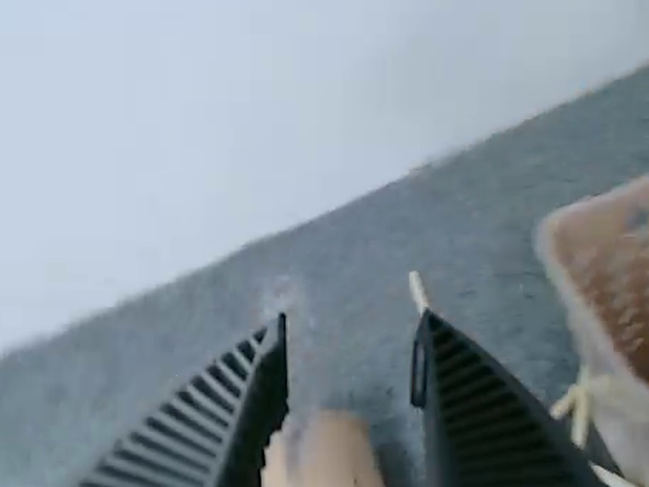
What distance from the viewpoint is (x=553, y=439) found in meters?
0.092

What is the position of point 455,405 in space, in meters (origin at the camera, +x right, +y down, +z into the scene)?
(0.020, 0.024, 0.100)

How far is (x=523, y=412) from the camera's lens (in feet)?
0.320

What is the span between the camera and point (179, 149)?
1.507 feet

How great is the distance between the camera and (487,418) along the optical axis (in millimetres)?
97

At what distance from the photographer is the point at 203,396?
3.98 inches

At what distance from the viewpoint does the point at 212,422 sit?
96mm

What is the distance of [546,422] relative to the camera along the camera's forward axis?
95mm

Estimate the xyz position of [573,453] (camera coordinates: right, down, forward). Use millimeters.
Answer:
(34, 28, 89)

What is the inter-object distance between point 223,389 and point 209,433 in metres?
0.010

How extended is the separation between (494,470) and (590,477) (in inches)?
0.47

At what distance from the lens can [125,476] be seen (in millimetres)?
86

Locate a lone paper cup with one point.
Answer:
[328, 486]
